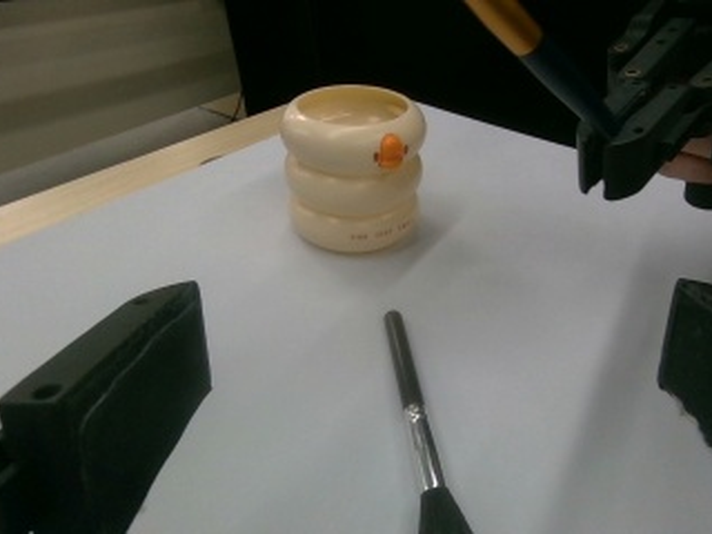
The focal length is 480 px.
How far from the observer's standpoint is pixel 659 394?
0.841ft

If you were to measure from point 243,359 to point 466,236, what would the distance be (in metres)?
0.196

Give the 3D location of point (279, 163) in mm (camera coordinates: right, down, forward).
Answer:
(-74, -101, 475)

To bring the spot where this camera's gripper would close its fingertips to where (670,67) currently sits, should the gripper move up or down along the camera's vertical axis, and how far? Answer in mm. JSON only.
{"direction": "up", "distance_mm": 85}

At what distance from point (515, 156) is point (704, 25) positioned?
31.0 cm

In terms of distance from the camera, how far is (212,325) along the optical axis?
0.302m

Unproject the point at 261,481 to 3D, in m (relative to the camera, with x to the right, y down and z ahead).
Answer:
(-0.043, 0.099, 0.223)

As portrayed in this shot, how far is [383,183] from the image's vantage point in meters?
0.322

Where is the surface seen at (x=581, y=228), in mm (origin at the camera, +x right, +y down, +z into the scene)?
(187, -32, 388)

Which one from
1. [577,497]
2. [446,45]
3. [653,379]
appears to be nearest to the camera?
[577,497]

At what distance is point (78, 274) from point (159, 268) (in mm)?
53

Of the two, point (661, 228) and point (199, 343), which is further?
point (661, 228)

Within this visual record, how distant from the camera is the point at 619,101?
0.161 m

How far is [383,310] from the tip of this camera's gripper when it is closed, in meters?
0.203

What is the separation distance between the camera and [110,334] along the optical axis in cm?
7.1

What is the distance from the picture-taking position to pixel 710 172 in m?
0.212

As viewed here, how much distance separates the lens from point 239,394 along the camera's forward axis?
0.262m

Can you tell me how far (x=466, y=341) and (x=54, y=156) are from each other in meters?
1.510

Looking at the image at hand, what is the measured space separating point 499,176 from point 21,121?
1.380 metres

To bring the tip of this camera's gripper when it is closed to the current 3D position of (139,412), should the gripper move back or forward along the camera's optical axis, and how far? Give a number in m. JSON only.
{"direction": "back", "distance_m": 0.042}

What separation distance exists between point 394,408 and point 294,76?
137.2 cm

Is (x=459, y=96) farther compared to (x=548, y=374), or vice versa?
(x=459, y=96)

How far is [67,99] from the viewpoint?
1.384 meters

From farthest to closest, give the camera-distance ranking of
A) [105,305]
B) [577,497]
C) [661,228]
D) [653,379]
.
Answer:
[661,228] → [105,305] → [653,379] → [577,497]

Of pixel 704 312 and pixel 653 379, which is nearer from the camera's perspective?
pixel 704 312

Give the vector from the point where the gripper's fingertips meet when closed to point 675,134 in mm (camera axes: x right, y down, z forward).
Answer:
(88, -50, 40)

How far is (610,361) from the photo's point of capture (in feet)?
0.908
